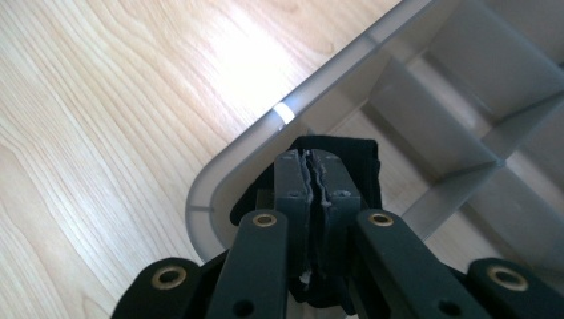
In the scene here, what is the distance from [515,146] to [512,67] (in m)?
0.060

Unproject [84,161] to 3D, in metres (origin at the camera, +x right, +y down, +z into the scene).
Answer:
(-0.130, 0.002, 0.190)

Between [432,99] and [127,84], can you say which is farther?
[127,84]

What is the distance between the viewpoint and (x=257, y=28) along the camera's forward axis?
0.208 m

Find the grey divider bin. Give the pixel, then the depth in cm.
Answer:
(220,174), 10.7 cm

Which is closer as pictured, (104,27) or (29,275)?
(29,275)

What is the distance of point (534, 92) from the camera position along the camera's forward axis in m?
0.170

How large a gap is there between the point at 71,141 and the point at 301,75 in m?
0.162

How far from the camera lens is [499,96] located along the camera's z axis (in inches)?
7.38

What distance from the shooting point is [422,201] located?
0.587 feet

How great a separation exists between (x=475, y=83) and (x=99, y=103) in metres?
0.257

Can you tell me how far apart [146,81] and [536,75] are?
0.792 feet

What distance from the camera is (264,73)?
20.1 cm

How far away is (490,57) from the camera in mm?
176

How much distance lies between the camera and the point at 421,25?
0.469 ft

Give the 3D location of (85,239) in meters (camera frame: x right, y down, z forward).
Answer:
(-0.123, 0.051, 0.180)

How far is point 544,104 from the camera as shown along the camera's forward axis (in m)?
0.162

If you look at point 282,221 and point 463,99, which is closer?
point 282,221

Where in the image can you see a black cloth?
(357,160)
